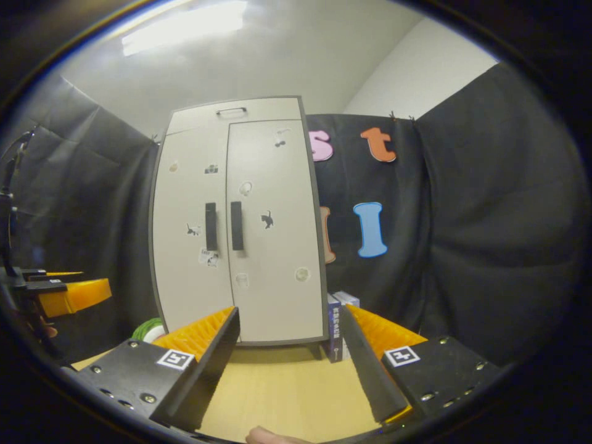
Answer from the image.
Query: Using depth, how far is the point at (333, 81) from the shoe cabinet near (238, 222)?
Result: About 93.7 inches
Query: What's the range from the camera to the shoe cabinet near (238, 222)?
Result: About 21.1 inches
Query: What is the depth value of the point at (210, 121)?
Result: About 23.7 inches
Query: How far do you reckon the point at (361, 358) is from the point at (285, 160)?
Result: About 23.5 inches
